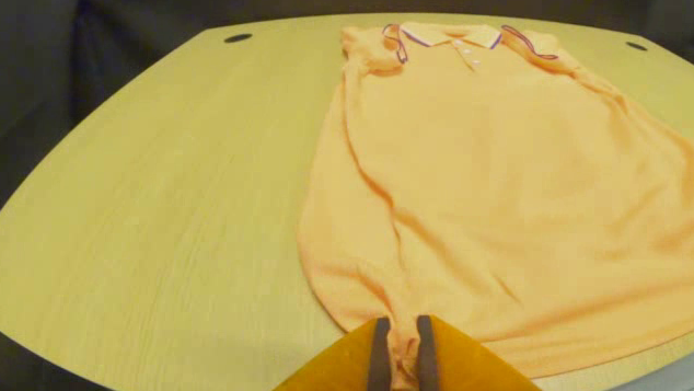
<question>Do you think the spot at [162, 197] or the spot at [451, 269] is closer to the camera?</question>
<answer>the spot at [451, 269]</answer>
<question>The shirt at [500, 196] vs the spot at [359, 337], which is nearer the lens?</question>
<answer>the spot at [359, 337]</answer>
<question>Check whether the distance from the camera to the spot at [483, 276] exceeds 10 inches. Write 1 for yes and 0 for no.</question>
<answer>0</answer>
